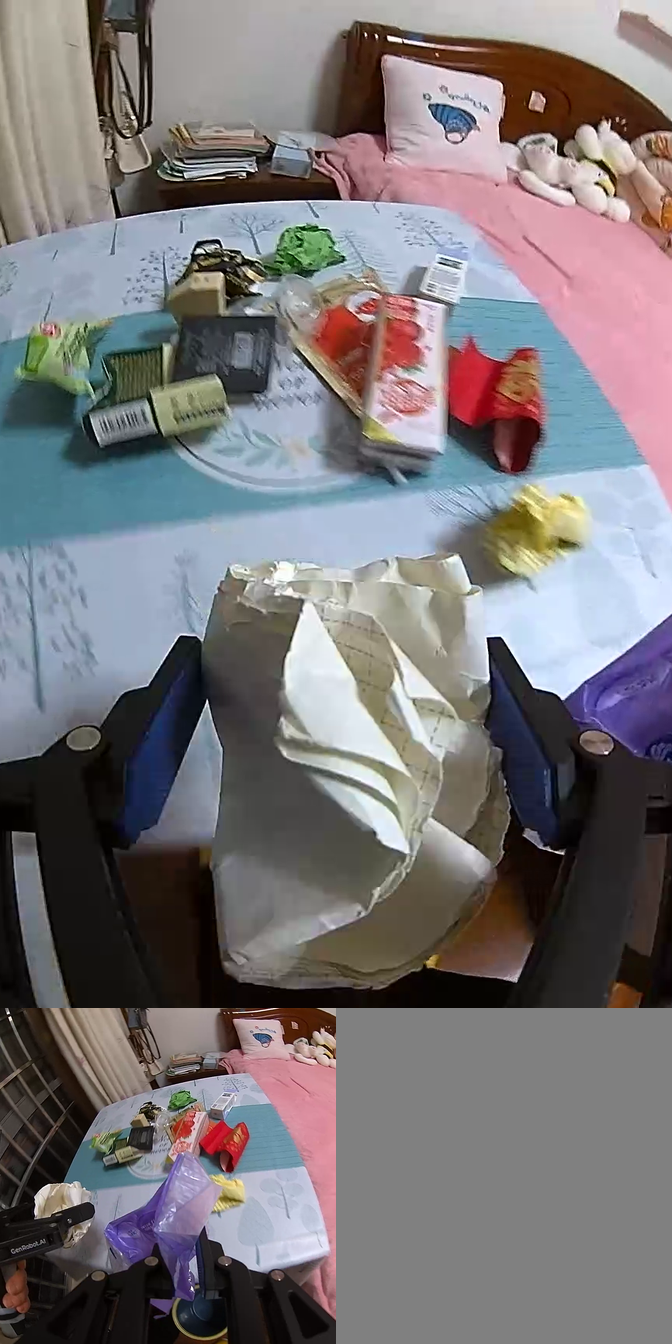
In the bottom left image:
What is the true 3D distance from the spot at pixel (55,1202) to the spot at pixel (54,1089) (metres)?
I'd say 0.841 metres.
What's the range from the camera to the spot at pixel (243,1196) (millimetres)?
Somewhere near 250 millimetres.
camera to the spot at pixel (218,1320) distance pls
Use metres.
Looks like 0.588 metres.
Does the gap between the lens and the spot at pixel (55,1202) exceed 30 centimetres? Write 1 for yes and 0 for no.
0
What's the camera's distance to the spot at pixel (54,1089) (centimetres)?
69.4 centimetres.
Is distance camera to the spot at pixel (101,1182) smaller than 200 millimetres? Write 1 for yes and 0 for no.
0
